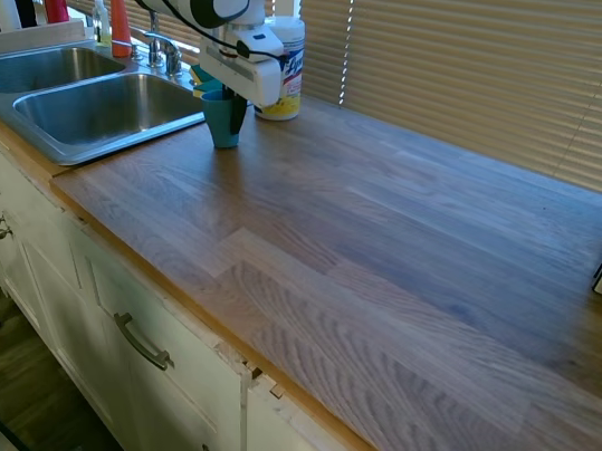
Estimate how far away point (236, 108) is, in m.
0.794
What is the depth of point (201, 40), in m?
0.798
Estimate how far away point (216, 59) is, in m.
0.781
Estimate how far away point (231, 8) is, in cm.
61.3
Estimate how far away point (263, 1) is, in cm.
68.2
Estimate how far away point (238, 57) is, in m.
0.704
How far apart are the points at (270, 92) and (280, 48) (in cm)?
6.9
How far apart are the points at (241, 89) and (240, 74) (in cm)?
2.7
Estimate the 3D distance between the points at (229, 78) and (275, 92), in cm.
9.8
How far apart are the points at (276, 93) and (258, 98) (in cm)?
3.1
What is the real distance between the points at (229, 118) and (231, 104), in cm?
3.3
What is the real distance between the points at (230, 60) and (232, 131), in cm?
13.9
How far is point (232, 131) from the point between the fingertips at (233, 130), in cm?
1.3
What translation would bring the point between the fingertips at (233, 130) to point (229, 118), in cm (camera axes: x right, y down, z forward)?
-0.8, -1.8, -2.1
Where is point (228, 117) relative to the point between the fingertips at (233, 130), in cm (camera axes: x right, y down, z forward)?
-1.0, -2.1, -1.9
